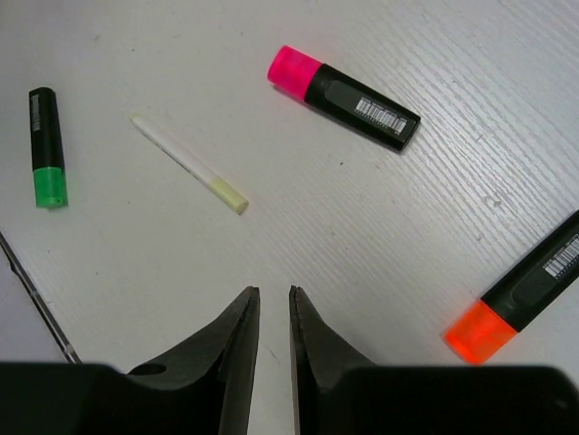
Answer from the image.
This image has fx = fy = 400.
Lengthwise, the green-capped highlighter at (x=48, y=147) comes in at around 11 cm.
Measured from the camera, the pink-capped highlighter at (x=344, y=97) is 25 cm away.
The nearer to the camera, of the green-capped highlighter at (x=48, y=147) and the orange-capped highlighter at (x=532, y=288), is the orange-capped highlighter.
